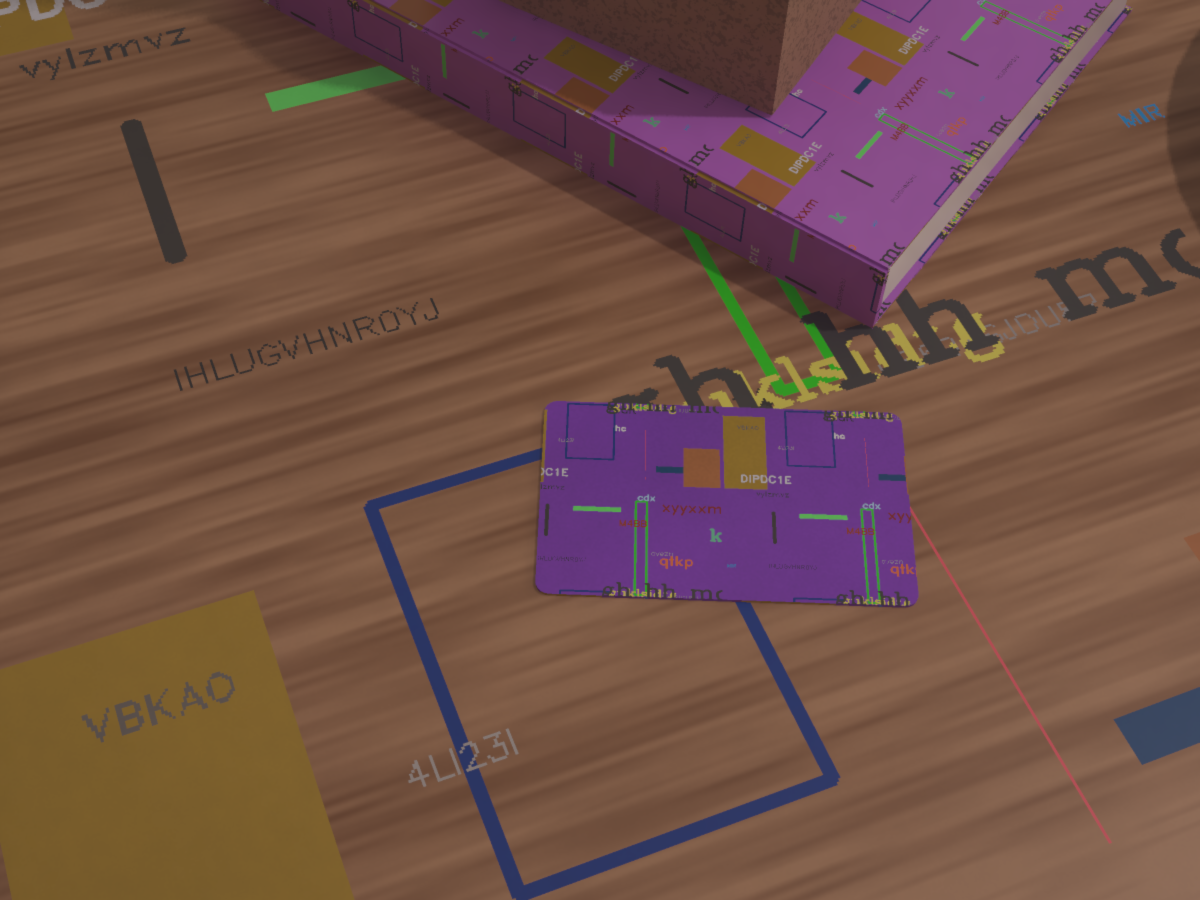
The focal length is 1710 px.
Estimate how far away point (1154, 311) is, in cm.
43.6
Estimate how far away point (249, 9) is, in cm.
49.4
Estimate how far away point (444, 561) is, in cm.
38.7
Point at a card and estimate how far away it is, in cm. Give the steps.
Pixel: (725, 505)
Endpoints: (540, 497), (909, 510)
Apparent size = sqrt((909 - 540)^2 + (510 - 497)^2) = 369 px
True size: about 8.6 cm
Depth = focal length * true size / apparent size = 1710 * 8.6 / 369 = 39.9 cm
